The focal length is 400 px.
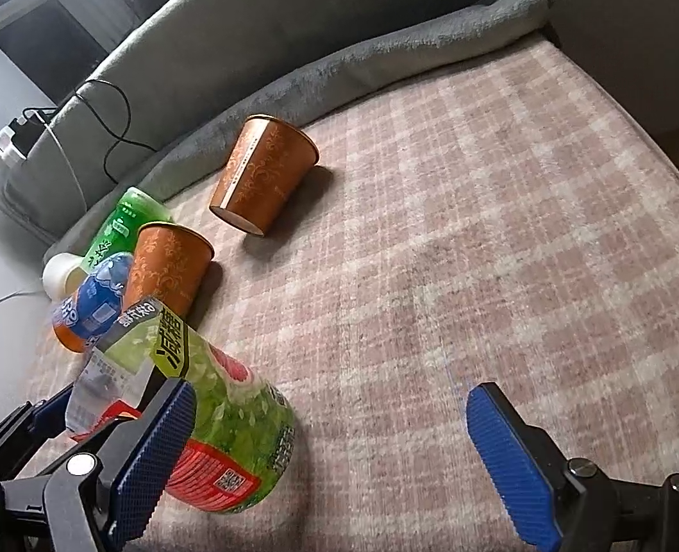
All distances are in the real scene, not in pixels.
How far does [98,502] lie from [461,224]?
221 millimetres

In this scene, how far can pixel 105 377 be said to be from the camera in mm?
136

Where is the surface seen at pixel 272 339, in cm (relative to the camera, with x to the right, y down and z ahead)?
(-4.4, 4.1, 25.4)

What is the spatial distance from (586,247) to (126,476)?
0.21 meters

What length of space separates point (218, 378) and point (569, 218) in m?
0.20

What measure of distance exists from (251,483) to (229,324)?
14.0 centimetres

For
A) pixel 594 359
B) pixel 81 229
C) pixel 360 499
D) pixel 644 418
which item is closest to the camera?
pixel 644 418

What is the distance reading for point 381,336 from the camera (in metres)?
0.21

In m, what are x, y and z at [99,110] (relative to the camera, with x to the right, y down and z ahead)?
(-0.313, -0.219, 0.417)

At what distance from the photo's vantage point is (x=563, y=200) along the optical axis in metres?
0.20

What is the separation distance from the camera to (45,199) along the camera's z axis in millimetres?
536

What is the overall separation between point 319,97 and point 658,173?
317mm

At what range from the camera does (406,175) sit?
280 millimetres

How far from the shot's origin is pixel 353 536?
158 millimetres

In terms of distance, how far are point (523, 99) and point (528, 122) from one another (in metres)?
0.03

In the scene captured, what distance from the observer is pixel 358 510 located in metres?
0.17

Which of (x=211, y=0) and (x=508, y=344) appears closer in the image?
(x=508, y=344)

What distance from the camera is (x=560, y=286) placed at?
175 mm

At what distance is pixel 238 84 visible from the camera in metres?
0.41

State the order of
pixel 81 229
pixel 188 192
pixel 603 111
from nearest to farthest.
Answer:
pixel 603 111, pixel 188 192, pixel 81 229

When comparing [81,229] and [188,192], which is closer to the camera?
[188,192]

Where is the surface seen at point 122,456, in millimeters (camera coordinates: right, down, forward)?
(-48, 40, 72)

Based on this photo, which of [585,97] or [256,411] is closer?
[256,411]
